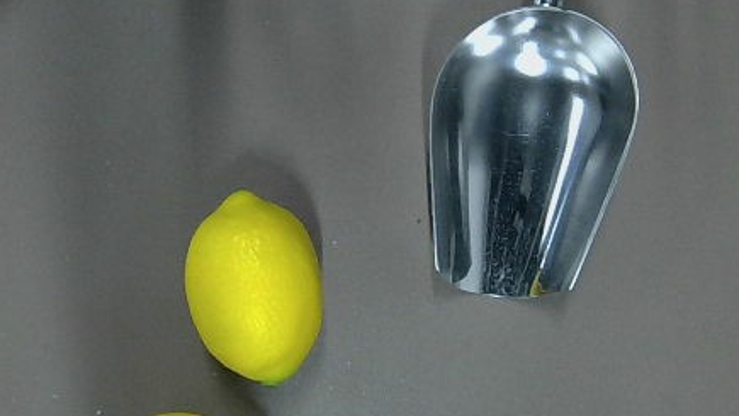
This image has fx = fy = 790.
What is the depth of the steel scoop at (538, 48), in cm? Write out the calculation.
Real size ≈ 7.9 cm
Endpoints: (477, 26), (637, 83)
Size in the image = √((637 - 477)² + (83 - 26)²) = 170 px
Depth = focal length × real size / size in the image = 790 × 7.9 / 170 = 36.7 cm
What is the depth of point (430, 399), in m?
0.414
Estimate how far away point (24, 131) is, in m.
0.411
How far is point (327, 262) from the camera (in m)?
0.412
